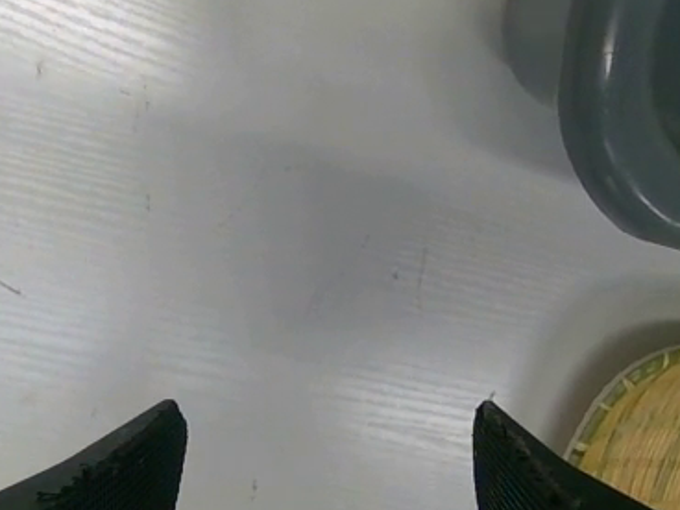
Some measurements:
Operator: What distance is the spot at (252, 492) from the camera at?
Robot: 35 cm
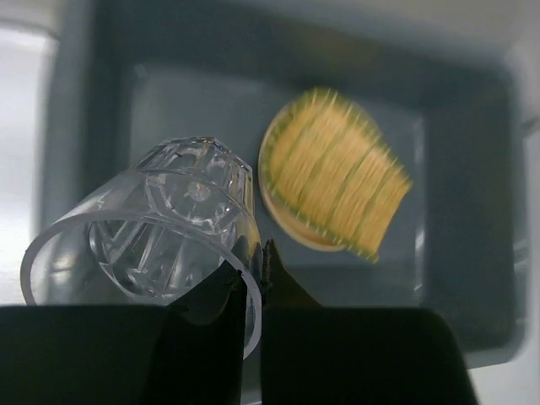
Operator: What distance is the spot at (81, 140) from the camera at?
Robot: 25 cm
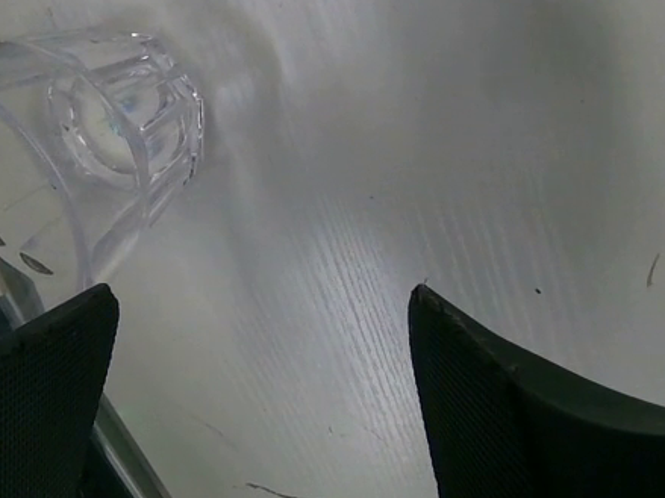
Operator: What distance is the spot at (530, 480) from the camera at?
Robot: 8 cm
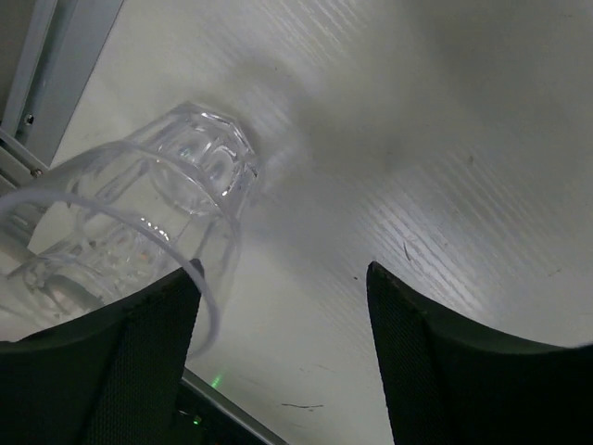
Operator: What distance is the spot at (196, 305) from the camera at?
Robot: 14 cm
